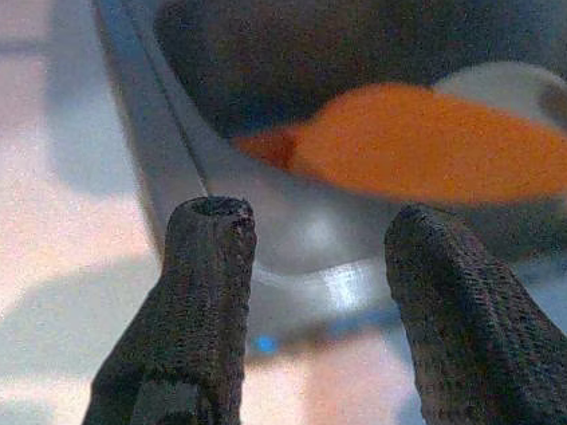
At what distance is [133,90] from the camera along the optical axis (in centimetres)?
28.3

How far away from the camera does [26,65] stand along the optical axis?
0.32 meters

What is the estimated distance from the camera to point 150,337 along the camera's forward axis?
6.7 centimetres

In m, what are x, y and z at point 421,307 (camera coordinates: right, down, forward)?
(0.021, 0.015, 0.085)

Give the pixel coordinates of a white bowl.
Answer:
(515,94)

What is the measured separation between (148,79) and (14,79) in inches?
3.00

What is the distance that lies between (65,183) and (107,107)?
0.222ft

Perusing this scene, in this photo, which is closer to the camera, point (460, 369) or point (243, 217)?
point (460, 369)

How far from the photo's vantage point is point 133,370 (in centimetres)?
6.3

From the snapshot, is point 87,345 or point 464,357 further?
point 87,345

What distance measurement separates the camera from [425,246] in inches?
3.47

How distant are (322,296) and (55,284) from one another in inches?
3.37

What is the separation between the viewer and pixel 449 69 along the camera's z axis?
58.2 centimetres

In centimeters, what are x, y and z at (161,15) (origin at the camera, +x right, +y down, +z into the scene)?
(-9.1, -14.6, 39.9)

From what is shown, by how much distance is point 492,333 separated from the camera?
0.217 feet

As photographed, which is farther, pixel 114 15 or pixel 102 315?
pixel 114 15

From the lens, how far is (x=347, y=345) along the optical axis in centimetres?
15.6
